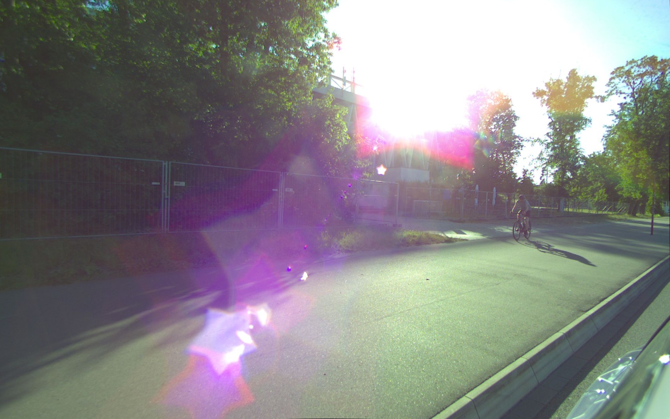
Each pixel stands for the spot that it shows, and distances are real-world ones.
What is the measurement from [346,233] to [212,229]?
411 cm

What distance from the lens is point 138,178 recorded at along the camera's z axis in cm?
972

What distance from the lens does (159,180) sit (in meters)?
10.7

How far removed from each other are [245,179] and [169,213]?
319cm

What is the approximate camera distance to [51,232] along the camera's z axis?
25.9 feet

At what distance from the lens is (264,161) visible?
12930 millimetres

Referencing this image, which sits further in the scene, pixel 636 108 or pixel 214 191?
pixel 636 108

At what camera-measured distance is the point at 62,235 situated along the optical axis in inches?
297

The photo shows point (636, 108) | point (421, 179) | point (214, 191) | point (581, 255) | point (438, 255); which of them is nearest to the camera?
point (438, 255)

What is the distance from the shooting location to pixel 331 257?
7556 mm

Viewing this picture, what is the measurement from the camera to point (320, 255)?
7759mm

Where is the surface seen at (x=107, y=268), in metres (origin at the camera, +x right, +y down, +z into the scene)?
(-3.66, 0.99, 5.68)

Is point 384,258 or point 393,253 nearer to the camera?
point 384,258

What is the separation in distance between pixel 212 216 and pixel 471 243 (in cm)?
811

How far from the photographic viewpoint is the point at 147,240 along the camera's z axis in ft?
26.1

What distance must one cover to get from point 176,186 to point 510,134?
50.8 meters

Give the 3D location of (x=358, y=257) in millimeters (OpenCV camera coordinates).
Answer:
(621, 1092, 7570)

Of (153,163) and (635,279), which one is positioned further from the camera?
(153,163)

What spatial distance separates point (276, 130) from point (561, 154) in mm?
46958

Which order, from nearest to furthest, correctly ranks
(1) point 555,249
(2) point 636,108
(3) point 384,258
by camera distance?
(3) point 384,258 → (1) point 555,249 → (2) point 636,108

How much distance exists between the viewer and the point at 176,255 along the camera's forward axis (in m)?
6.68

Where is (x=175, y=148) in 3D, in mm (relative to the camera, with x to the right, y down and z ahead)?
(-4897, -1723, 10919)

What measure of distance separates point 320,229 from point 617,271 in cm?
744
